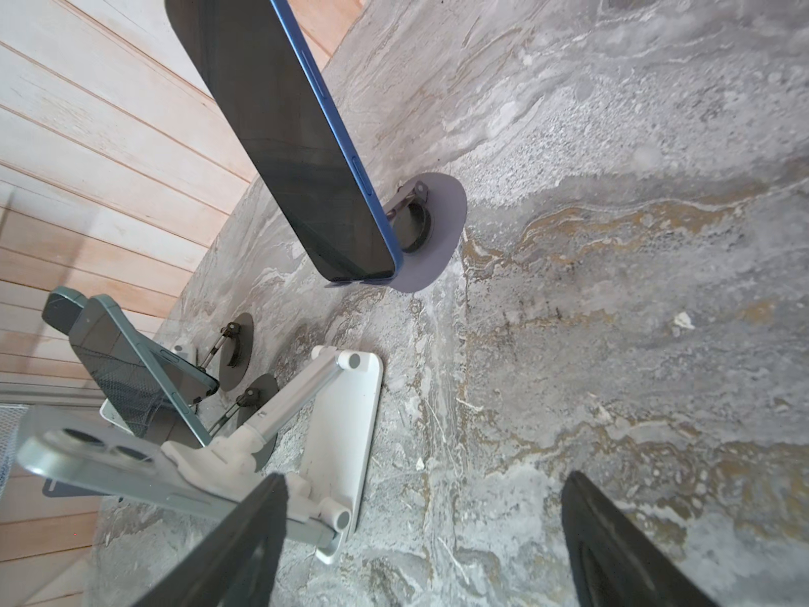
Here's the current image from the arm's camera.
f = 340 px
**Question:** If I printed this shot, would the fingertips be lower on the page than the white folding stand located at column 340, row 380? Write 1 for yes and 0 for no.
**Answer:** 1.

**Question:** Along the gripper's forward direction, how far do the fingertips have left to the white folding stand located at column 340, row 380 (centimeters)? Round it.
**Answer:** It's 13 cm.

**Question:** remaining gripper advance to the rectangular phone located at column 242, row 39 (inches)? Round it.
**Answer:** About 4 in, forward only.

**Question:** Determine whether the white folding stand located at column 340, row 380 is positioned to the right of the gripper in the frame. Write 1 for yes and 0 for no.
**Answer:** 0

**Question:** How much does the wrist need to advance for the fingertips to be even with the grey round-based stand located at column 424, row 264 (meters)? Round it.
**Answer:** About 0.15 m.

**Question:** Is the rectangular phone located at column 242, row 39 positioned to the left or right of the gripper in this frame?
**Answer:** Left for the rectangular phone located at column 242, row 39.

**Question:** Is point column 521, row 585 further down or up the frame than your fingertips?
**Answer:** In the frame, point column 521, row 585 appears further down.

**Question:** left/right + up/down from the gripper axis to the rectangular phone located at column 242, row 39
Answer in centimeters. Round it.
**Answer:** In gripper coordinates, pointing the fingers straight at the rectangular phone located at column 242, row 39 calls for a shift of 7 cm to the left and 11 cm up.

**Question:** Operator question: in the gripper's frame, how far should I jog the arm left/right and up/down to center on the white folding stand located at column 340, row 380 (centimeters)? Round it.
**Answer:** Move the gripper 6 cm to the left and 7 cm down.

